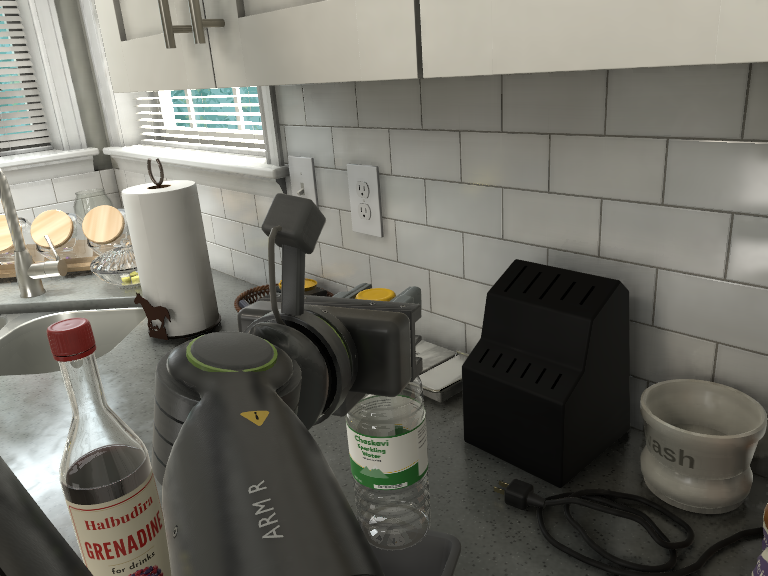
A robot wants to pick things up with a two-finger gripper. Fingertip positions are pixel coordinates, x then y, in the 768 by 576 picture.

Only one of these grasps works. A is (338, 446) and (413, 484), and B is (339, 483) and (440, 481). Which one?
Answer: A

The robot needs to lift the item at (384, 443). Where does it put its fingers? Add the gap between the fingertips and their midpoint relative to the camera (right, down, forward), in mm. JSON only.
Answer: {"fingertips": [[340, 465], [437, 459]], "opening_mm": 77, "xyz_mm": [4, 139, 496]}

